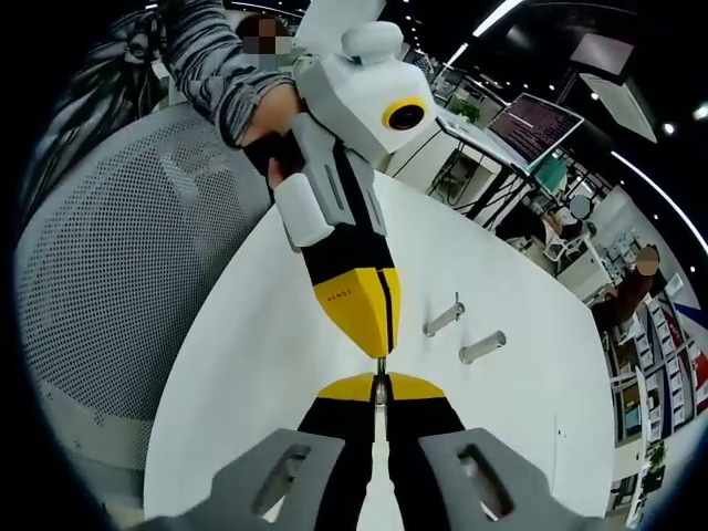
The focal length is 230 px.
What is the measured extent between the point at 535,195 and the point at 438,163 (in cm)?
116.9

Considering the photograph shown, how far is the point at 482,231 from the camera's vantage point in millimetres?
517

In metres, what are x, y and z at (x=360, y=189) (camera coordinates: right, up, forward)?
(-0.005, 0.052, 0.143)

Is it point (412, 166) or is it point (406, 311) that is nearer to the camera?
point (406, 311)

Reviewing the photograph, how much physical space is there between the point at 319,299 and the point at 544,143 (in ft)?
2.117

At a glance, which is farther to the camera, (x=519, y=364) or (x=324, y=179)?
(x=519, y=364)

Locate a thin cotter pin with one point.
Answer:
[381,370]

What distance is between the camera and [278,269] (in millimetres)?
251

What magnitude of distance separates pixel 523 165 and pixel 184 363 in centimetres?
72.2

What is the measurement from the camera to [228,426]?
13.8 centimetres

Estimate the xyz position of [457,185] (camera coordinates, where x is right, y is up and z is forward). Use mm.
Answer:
(991, 948, 2352)

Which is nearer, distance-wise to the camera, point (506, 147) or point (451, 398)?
point (451, 398)

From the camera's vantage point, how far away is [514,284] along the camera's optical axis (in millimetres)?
444

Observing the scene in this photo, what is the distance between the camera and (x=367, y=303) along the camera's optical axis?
0.336ft

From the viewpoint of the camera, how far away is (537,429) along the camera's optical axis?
0.240 m

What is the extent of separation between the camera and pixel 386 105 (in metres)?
0.104

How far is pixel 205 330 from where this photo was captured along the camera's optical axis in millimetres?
178

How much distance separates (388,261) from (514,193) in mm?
1824
